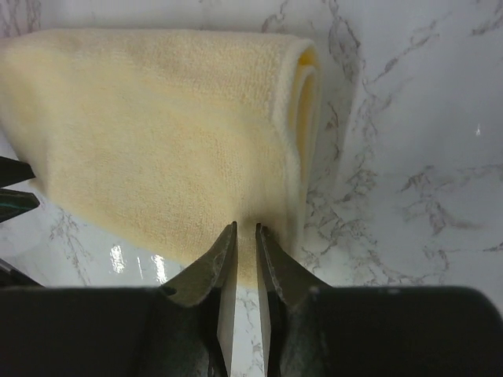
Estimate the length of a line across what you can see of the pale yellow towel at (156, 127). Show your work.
Real size: about 12.3 cm
Edge pixels: (151, 250), (161, 30)
Size in the image = sqrt((161 - 151)^2 + (250 - 30)^2) = 220 px
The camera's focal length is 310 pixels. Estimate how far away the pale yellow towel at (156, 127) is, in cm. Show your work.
Distance = focal length * real size / size in the image = 310 * 12.3 / 220 = 17.3 cm
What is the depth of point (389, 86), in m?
0.113
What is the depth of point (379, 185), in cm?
12.8
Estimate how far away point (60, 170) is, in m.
0.220
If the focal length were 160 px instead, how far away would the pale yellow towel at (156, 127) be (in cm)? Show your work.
Distance = focal length * real size / size in the image = 160 * 12.3 / 220 = 8.9 cm
